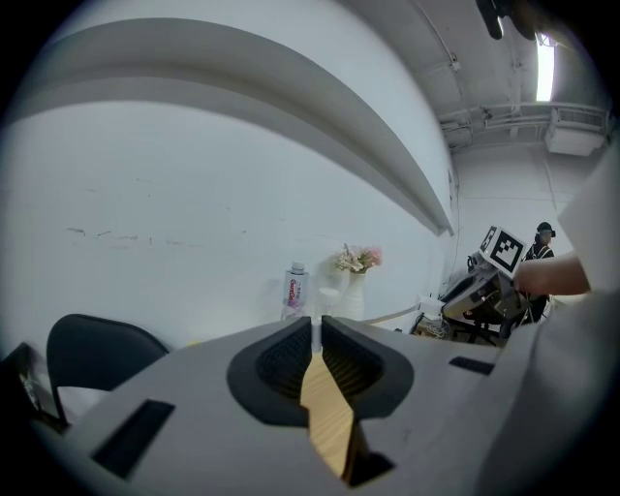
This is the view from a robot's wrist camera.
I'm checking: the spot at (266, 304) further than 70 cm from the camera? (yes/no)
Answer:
no
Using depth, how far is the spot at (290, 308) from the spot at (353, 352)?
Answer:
30.3 cm
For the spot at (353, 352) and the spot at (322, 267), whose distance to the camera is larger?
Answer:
the spot at (322, 267)
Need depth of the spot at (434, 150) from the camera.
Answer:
87.5 cm
